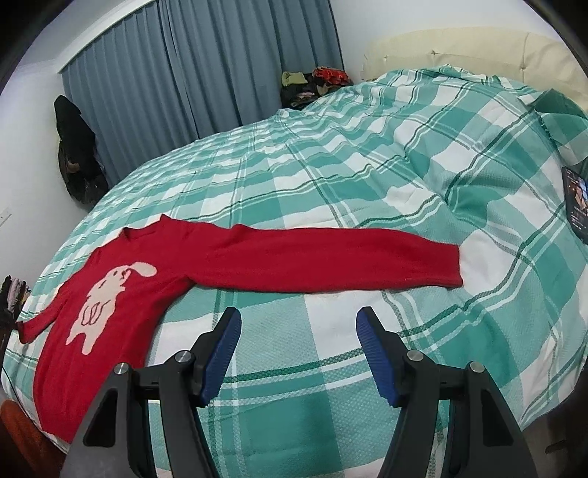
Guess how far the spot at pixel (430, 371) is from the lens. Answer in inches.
2.5 inches
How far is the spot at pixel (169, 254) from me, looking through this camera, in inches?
13.2 inches
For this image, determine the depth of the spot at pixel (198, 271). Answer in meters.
0.287 meters
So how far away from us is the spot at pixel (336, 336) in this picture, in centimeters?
18.7 centimeters
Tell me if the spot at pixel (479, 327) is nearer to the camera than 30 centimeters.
yep
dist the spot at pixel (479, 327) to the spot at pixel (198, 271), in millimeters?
333 millimeters
